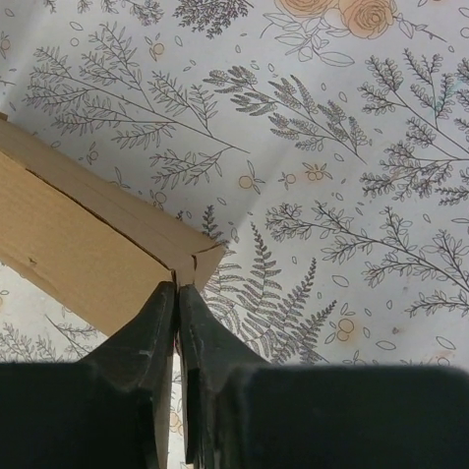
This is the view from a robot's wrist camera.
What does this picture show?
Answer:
A brown cardboard box lies on a white surface printed with leafy branches and flowers, with dark gripper fingers at the bottom edge of the view.
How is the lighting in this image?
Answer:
The lighting is soft and rather dim, with the gripper fingers looking very dark.
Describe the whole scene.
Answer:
A plain brown cardboard box sits at an angle on the left, reaching in from the edge of the photo. The surface under it is white with line drawings of ferns, leafy sprigs and berries, plus some orange roses near the top. Two dark gripper fingers come up from the bottom, with their tips at the near end of the box.
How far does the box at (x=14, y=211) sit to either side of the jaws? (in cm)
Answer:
Probably 7.6 cm to the left.
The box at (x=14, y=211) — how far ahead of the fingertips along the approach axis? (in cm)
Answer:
5.6 cm.
